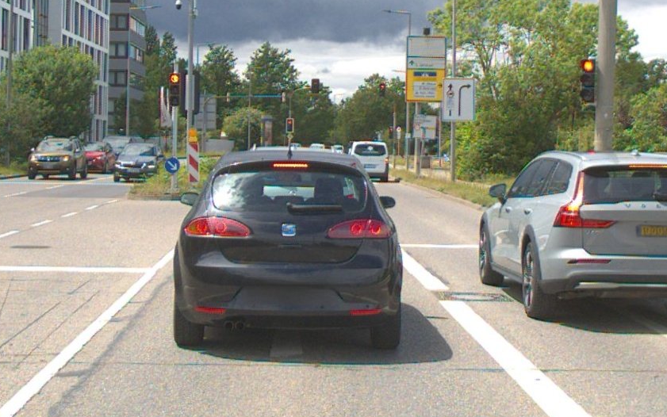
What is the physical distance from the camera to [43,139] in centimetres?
5658

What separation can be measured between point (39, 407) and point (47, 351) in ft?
7.20

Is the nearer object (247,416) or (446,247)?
(247,416)

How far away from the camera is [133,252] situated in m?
18.1

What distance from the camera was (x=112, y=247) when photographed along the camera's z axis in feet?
61.0

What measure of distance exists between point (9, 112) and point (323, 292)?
47578 millimetres

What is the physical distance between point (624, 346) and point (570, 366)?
1338mm

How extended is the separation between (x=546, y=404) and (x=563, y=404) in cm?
10

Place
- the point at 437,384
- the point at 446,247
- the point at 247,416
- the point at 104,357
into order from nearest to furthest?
the point at 247,416
the point at 437,384
the point at 104,357
the point at 446,247

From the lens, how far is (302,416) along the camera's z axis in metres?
7.19

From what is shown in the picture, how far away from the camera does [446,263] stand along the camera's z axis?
56.3ft

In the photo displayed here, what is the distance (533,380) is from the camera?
8581 millimetres

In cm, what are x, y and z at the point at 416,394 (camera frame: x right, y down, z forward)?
(51, 110, 799)

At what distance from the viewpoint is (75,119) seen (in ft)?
209

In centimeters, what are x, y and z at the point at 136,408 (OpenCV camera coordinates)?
(-114, 110, 745)

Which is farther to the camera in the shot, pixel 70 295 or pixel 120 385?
pixel 70 295

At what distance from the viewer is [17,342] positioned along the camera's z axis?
982 cm

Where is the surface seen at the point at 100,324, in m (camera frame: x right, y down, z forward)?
(-1.97, 0.93, 10.84)

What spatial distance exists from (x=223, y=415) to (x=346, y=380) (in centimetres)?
133

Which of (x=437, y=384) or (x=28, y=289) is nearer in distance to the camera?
(x=437, y=384)

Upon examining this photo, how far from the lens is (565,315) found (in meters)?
11.9

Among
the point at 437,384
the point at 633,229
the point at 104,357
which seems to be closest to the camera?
the point at 437,384

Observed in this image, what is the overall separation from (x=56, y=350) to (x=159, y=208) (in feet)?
68.0
